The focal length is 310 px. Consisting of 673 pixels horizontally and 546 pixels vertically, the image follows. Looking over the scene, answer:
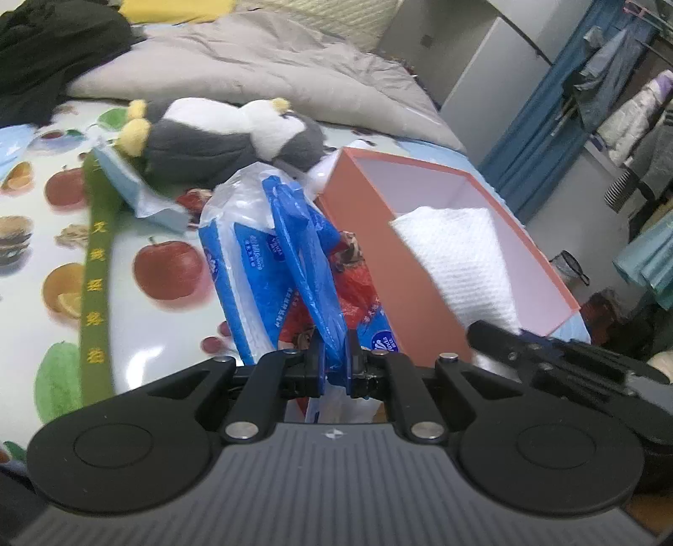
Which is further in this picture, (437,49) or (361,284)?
(437,49)

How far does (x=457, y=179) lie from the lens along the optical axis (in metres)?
0.568

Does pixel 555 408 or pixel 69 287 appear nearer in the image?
pixel 555 408

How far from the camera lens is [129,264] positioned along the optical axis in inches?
11.85

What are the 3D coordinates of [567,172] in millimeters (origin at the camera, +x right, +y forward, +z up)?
(1756, 1839, 691)

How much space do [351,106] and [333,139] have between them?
0.118 m

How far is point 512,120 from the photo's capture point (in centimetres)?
203.8

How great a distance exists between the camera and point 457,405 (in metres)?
0.074

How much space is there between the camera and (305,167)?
46.9 centimetres

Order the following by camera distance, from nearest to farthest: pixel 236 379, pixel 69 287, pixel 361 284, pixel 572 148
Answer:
pixel 236 379 → pixel 361 284 → pixel 69 287 → pixel 572 148

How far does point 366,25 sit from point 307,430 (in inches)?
86.46

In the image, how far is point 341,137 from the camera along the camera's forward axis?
71.2 centimetres

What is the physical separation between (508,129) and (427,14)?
3.645 feet

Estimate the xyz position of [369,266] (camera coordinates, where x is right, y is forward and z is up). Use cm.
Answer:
(4.1, 37.8, -0.3)

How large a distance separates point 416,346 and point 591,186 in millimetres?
2315

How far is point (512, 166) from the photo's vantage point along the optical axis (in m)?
2.133

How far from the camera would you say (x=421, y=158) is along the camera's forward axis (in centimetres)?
82.1

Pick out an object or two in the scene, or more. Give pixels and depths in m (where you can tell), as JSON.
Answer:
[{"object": "blue plastic tissue pack", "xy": [269, 261], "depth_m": 0.151}, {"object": "pink box", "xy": [370, 235], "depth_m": 0.375}, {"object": "fruit-print sheet", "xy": [63, 202]}]
